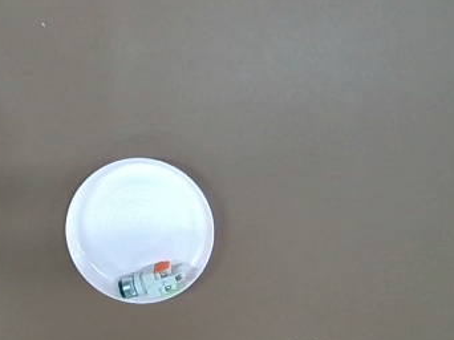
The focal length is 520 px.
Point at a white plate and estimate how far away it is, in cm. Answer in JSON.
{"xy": [137, 213], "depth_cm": 64.7}
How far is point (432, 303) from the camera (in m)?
0.647
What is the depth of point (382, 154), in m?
0.628
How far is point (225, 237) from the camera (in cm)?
65.1
